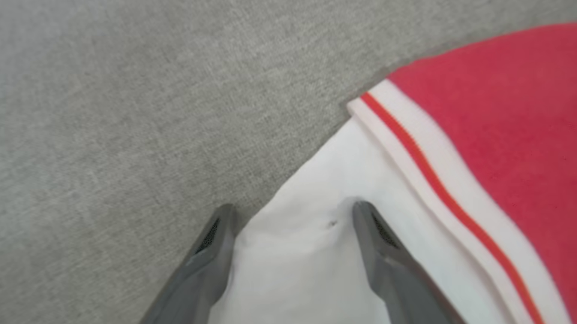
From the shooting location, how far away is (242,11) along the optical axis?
0.425 feet

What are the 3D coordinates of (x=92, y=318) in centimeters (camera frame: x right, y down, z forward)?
(-7.7, 6.2, 11.5)

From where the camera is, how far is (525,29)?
0.385ft

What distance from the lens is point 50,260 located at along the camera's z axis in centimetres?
12.0

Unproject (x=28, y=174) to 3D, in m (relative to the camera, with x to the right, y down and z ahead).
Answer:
(-0.112, 0.005, 0.128)

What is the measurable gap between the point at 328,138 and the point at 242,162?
0.115 feet

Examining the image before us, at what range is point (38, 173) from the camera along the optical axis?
0.127 m

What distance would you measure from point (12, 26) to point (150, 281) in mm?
138

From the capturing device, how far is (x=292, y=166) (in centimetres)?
11.6

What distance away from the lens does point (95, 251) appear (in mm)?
119

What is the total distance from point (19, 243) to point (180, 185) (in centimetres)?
7.5

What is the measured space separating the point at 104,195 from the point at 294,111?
8.4 centimetres

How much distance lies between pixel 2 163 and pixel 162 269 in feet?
0.292

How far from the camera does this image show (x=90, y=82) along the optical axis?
0.131 meters

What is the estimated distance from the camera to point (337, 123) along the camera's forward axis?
117mm

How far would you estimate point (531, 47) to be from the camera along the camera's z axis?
112 millimetres

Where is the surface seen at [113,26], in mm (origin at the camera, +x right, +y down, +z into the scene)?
(-79, -61, 134)

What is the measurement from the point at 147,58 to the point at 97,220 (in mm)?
71
